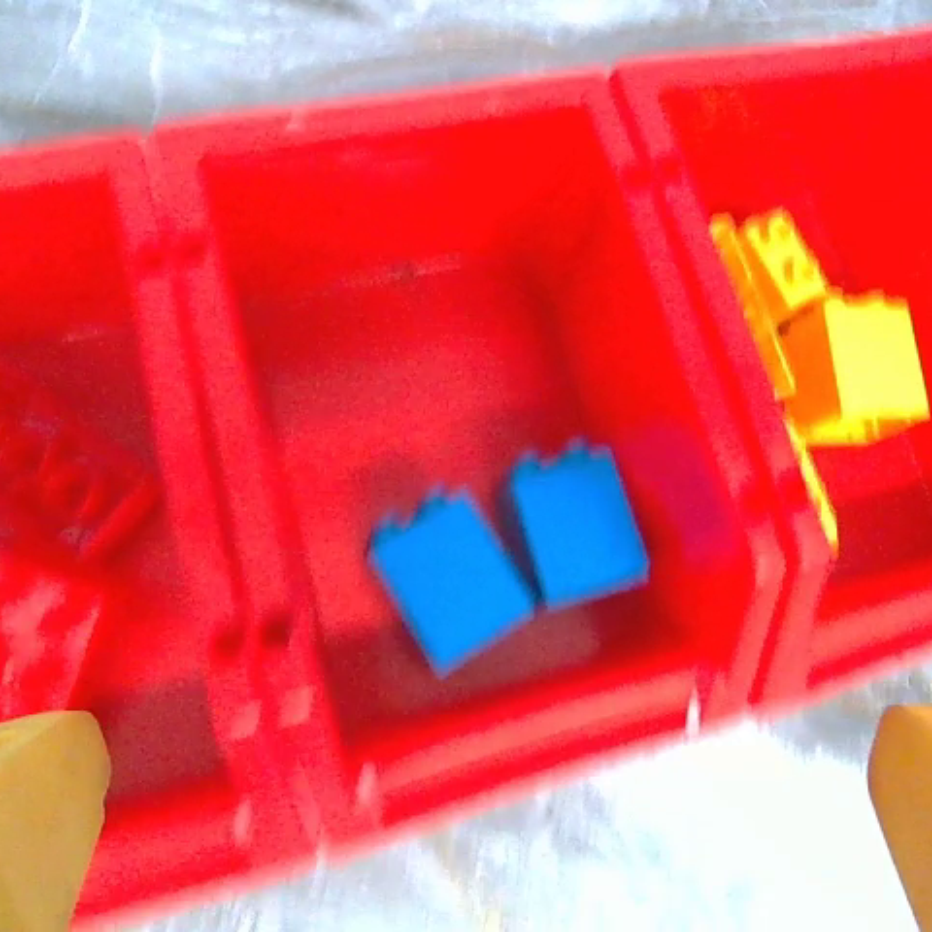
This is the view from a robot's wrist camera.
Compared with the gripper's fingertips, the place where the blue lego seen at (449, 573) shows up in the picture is higher.
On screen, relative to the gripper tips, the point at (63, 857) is lower.
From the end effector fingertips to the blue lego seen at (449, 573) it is 0.117 metres.
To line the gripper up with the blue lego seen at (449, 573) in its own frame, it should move 0.009 metres to the left and 0.045 metres down.
